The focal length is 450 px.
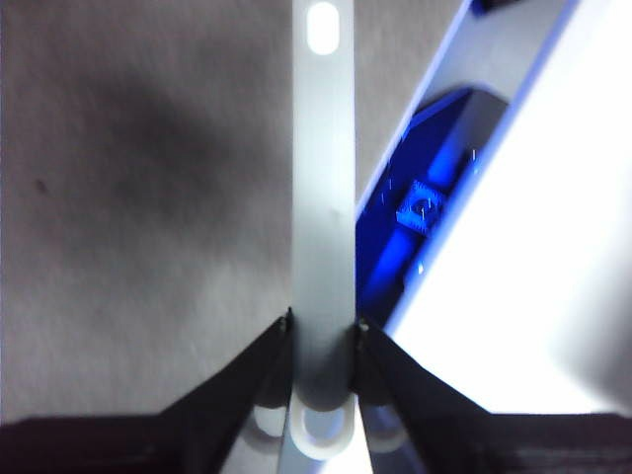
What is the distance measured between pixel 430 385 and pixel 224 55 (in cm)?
20.1

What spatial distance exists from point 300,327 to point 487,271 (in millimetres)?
158

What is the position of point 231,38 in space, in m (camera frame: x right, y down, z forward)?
(-0.047, -0.102, 0.231)

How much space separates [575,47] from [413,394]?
23.1 cm

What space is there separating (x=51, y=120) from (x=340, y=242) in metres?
0.195

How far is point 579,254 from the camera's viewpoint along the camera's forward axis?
0.246 meters

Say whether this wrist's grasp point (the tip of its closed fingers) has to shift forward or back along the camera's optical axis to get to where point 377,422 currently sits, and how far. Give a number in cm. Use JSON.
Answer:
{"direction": "back", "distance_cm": 3.1}

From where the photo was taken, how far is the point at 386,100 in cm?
23.5

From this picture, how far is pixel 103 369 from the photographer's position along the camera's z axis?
240mm

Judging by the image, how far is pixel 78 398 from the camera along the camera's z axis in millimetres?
241

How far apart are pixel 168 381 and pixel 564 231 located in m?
0.228

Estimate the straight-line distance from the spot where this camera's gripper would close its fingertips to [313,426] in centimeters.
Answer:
2.7

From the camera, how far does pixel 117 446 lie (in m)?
0.053

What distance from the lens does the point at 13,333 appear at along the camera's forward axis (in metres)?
0.238

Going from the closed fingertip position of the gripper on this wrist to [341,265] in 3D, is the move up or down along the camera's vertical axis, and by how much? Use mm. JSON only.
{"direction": "up", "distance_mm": 20}

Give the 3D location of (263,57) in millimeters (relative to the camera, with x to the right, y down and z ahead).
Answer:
(-31, -93, 232)

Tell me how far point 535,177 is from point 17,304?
283 millimetres

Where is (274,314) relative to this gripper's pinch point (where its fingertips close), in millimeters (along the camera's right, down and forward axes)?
(-27, 15, 108)

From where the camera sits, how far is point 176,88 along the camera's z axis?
0.761ft

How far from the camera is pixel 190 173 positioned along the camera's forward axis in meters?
0.235

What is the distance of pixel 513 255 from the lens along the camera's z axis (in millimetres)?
244

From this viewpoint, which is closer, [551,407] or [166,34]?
[166,34]

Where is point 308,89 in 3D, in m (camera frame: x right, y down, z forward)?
(-0.004, -0.038, 0.113)
